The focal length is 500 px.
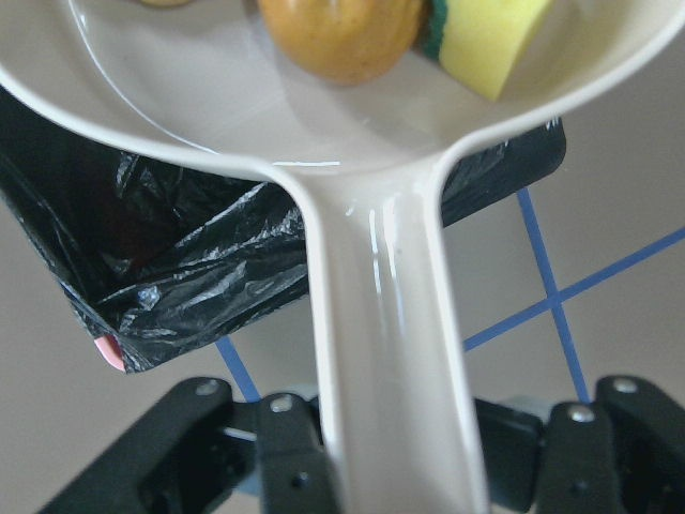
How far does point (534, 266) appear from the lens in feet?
1.32

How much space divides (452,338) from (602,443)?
37mm

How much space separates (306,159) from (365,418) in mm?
108

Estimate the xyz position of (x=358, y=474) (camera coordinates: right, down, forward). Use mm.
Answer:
(1, 47, 106)

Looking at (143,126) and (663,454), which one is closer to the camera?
(663,454)

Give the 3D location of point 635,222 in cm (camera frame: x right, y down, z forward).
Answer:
(23.5, -2.7, 41.3)

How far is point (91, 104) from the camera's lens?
165mm

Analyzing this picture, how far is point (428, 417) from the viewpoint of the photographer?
0.11 metres

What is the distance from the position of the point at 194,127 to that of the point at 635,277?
0.39 m

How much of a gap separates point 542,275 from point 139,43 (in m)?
0.33

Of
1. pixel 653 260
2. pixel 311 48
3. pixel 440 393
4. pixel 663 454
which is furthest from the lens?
pixel 653 260

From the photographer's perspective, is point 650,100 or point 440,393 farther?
point 650,100

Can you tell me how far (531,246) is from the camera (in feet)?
1.30

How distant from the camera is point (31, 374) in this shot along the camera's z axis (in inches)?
12.79

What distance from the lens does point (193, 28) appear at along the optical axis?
19.3 centimetres

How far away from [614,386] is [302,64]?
0.474ft

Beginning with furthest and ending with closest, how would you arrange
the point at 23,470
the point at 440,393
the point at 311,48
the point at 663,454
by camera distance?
1. the point at 23,470
2. the point at 311,48
3. the point at 440,393
4. the point at 663,454

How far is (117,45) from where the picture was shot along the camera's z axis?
0.18 meters

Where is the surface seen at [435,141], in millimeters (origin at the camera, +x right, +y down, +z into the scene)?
(32, -43, 190)

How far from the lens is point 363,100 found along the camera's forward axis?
0.20 m

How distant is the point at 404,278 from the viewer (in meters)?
0.13

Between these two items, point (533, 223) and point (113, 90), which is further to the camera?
point (533, 223)

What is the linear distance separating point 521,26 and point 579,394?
35.9cm
